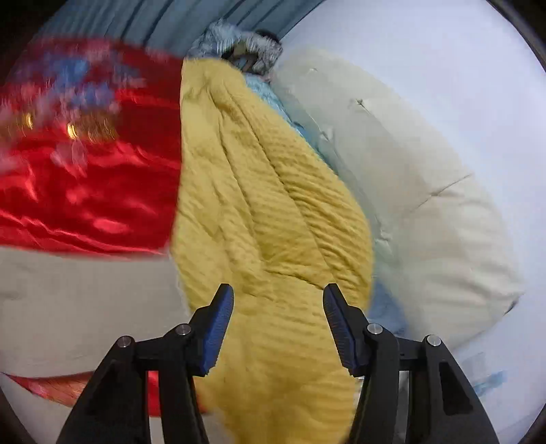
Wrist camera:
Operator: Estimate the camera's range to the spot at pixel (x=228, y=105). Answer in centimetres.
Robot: 54.5 cm
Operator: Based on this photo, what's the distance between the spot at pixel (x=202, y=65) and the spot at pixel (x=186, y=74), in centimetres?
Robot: 30.2 cm
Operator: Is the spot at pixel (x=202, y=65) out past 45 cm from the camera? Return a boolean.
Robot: True
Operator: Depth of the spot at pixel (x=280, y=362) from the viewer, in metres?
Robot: 0.240 m
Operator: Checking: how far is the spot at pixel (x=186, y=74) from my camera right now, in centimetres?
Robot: 67.5 cm
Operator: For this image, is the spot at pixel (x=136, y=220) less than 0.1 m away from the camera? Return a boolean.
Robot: False
